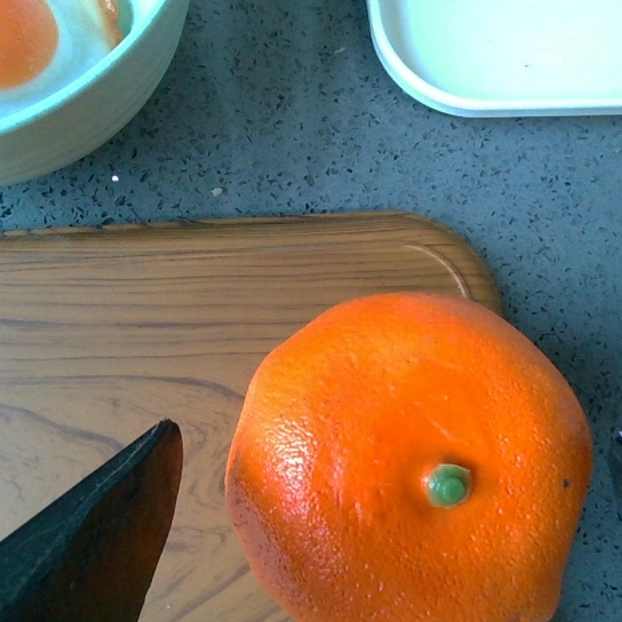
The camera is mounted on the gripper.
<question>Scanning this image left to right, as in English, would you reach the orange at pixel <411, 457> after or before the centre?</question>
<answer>after</answer>
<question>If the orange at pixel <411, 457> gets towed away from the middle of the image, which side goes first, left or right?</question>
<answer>right</answer>
